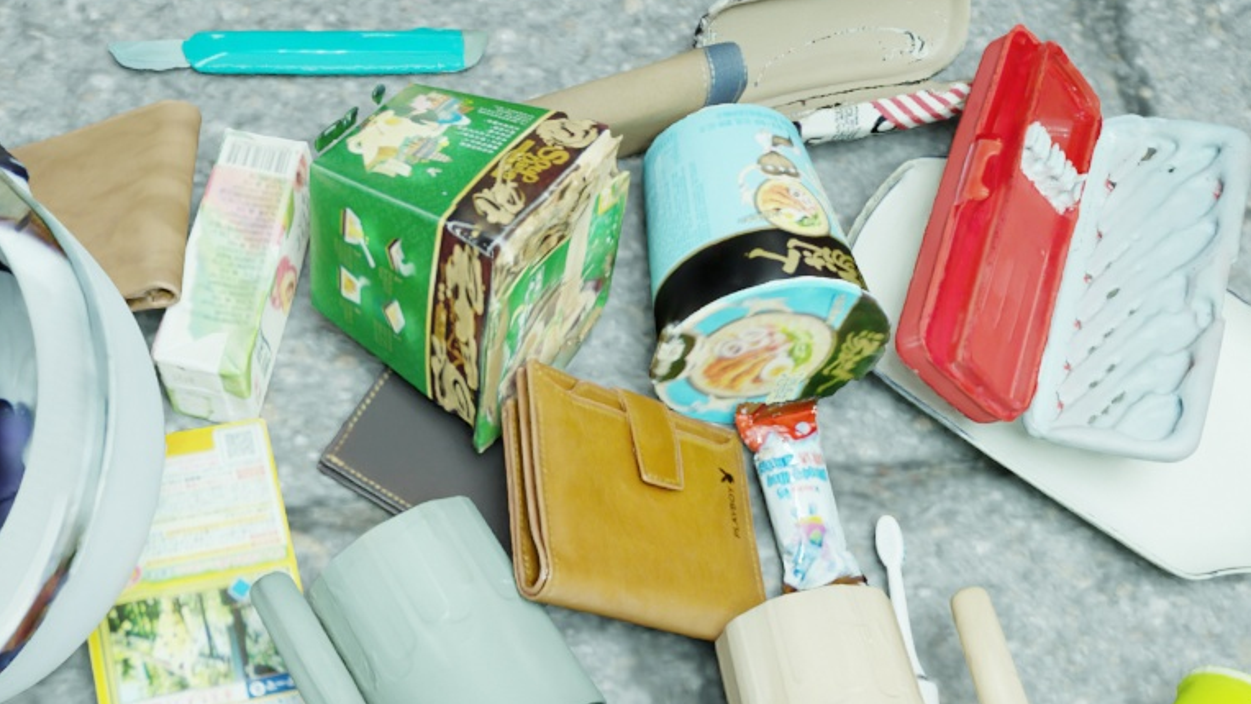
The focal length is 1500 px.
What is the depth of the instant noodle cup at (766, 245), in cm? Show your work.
Edges: (731, 105), (731, 425)
Real size parallel to the image plane ≈ 14.9 cm
Apparent size = 425 - 105 = 320 px
Depth = focal length · real size / apparent size = 1500 · 14.9 / 320 = 69.8 cm
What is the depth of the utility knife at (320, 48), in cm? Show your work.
Edges: (112, 55), (485, 50)
Real size parallel to the image plane ≈ 18.4 cm
Apparent size = √((485 - 112)² + (55 - 50)²) = 373 px
Depth = focal length · real size / apparent size = 1500 · 18.4 / 373 = 74.0 cm
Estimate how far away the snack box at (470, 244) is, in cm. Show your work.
Edges: (477, 95), (477, 448)
Real size parallel to the image plane ≈ 15.3 cm
Apparent size = 448 - 95 = 353 px
Depth = focal length · real size / apparent size = 1500 · 15.3 / 353 = 65.0 cm
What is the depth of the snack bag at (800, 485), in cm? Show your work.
Edges: (769, 405), (821, 587)
Real size parallel to the image plane ≈ 8.7 cm
Apparent size = √((821 - 769)² + (587 - 405)²) = 189 px
Depth = focal length · real size / apparent size = 1500 · 8.7 / 189 = 69.0 cm
